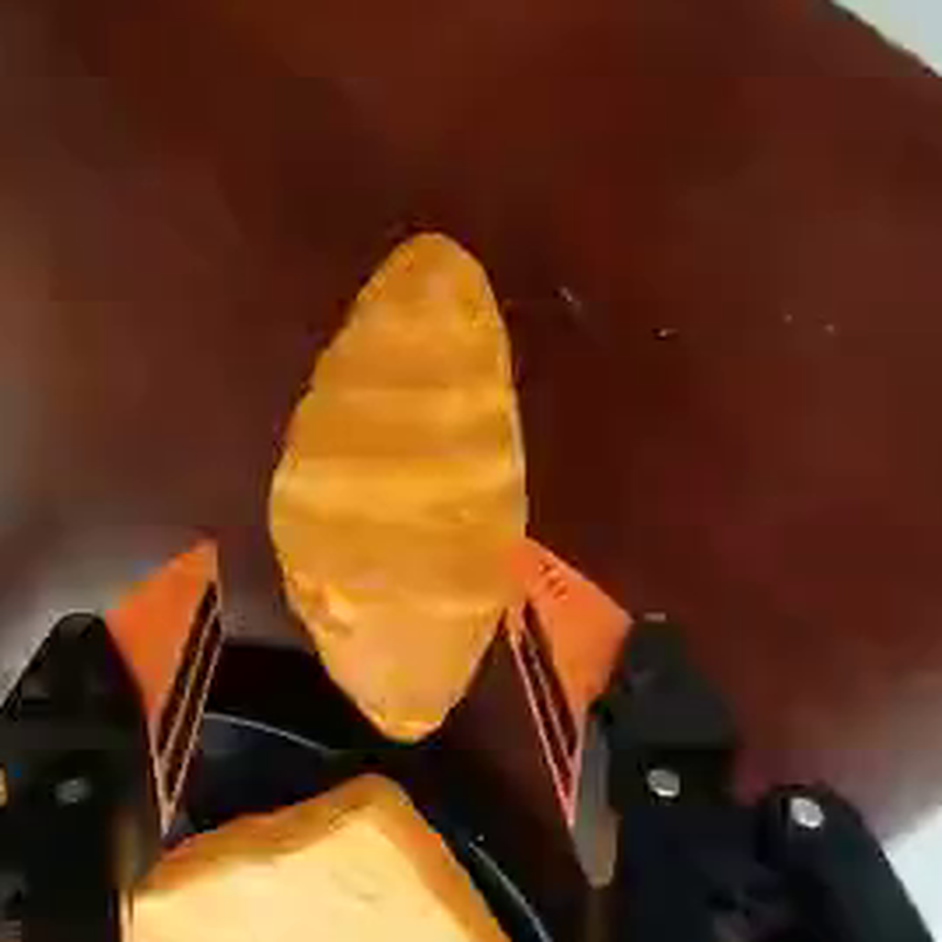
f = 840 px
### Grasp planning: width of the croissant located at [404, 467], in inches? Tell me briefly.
I'd put it at 2.5 inches.

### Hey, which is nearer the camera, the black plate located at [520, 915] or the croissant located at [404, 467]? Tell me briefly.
That would be the croissant.

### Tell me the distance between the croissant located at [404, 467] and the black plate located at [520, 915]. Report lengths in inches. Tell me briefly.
Approximately 6.7 inches.

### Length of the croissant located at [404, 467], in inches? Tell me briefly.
I'd say 5.1 inches.

